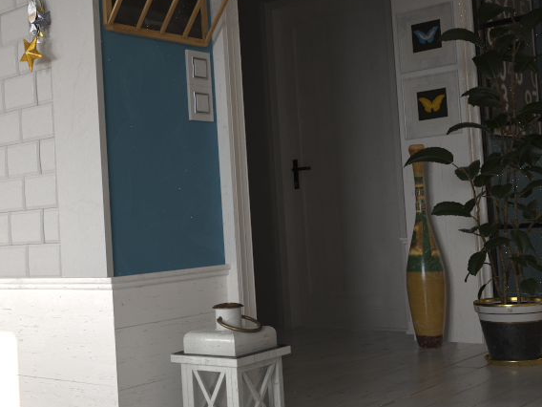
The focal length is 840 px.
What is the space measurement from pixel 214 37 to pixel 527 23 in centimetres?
177

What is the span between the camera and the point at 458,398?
3386 millimetres

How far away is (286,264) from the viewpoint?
5945 millimetres

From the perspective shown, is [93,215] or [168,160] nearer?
[93,215]

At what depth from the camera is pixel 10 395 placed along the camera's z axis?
307 cm

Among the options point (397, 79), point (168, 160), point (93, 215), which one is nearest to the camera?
point (93, 215)

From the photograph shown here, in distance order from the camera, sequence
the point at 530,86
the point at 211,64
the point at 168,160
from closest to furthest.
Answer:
the point at 168,160, the point at 211,64, the point at 530,86

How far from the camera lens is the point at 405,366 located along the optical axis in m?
4.16

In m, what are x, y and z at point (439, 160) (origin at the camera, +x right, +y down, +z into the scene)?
(0.82, -0.21, 4.15)

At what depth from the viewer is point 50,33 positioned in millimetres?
2847

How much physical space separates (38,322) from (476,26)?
3.12 m

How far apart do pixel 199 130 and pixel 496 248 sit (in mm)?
2401

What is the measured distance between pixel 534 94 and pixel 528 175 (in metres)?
0.88

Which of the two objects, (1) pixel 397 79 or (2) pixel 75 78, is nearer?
(2) pixel 75 78

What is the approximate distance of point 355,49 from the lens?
223 inches

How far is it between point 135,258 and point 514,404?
1.55 meters

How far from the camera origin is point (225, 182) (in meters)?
3.14

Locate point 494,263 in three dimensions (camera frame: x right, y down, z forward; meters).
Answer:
(1.27, 0.34, 4.85)

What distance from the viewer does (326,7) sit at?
18.9 feet

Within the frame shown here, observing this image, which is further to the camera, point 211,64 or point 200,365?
point 211,64

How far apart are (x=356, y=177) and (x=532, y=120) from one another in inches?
62.4

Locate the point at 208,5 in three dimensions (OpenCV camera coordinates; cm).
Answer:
(-24, -75, 317)

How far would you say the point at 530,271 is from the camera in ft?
15.5
